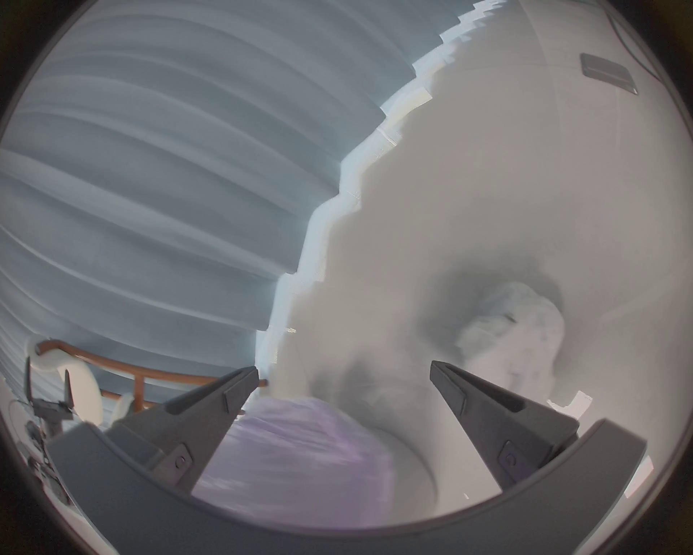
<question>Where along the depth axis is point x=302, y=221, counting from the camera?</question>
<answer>49.4 centimeters.</answer>
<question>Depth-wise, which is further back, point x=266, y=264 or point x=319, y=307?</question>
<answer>Point x=266, y=264.</answer>
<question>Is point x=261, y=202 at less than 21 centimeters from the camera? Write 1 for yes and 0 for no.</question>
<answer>0</answer>
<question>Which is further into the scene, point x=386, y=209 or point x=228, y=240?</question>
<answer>Point x=228, y=240.</answer>
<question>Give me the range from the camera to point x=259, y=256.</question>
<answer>40.1 centimeters.</answer>
